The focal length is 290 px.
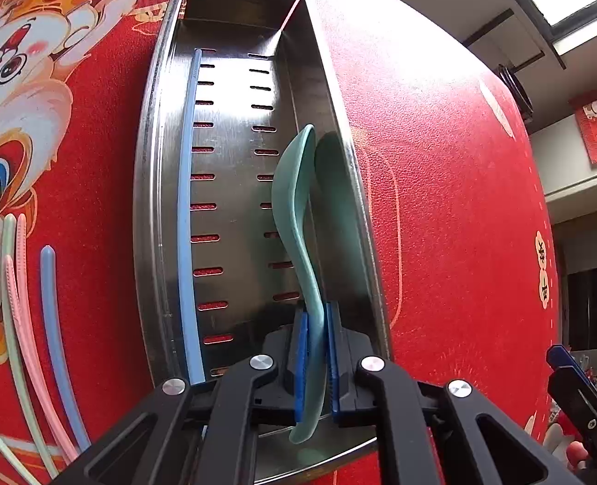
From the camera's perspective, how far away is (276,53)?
173 millimetres

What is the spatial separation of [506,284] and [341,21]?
12.47 inches

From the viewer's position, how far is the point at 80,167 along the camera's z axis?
0.109 meters

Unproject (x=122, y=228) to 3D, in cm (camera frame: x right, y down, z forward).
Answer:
(-8.3, -0.6, 11.5)

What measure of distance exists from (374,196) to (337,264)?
67mm

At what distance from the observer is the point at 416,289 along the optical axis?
179 millimetres

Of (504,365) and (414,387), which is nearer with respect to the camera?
(414,387)

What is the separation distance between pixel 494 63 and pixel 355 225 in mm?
1541

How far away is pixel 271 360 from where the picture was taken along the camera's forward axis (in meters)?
0.080

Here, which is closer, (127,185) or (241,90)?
(127,185)

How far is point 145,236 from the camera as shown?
0.084m

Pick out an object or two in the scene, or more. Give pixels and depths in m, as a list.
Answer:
- steel tray [151, 187]: 0.088 m
- red tablecloth [433, 159]: 0.218 m
- pale green spoon [292, 205]: 0.117 m

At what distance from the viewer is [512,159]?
0.313 meters

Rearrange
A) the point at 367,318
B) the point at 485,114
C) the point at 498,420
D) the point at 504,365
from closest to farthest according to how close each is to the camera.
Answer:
the point at 498,420 → the point at 367,318 → the point at 504,365 → the point at 485,114

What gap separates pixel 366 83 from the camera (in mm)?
204

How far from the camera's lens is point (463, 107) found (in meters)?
0.275

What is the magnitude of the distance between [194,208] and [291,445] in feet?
0.394

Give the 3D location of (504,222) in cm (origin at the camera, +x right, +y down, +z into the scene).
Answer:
(23.0, -2.2, 25.8)
